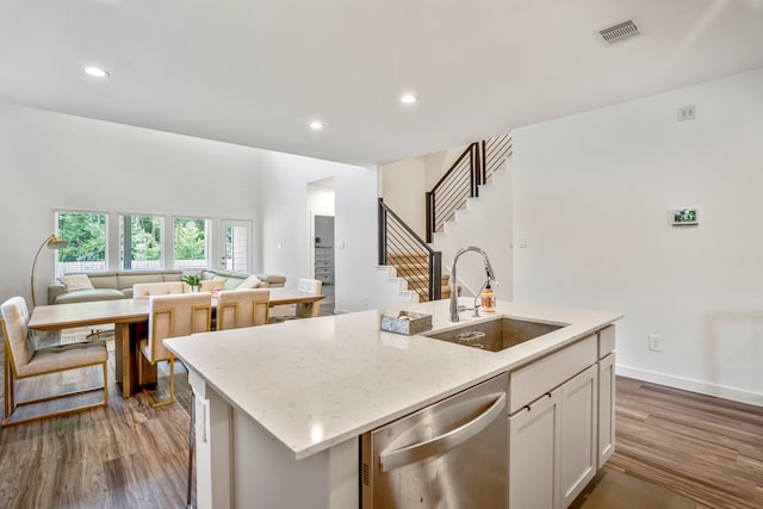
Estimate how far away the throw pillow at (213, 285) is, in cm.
488.5
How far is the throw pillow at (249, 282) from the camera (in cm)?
523.8
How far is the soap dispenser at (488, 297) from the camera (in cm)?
212.1
